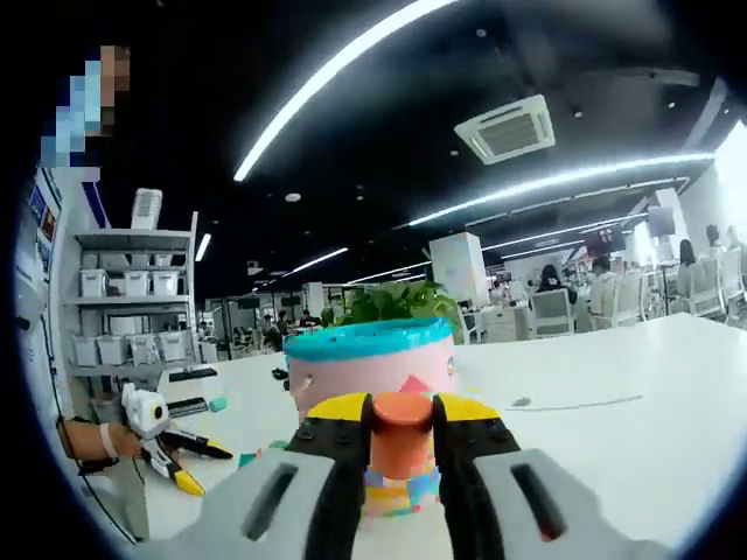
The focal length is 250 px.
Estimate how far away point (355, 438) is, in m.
0.068
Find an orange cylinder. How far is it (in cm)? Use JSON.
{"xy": [400, 438], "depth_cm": 9.4}
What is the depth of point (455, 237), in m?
5.768
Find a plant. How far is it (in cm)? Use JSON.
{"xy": [395, 300], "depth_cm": 58.1}
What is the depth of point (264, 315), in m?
5.441
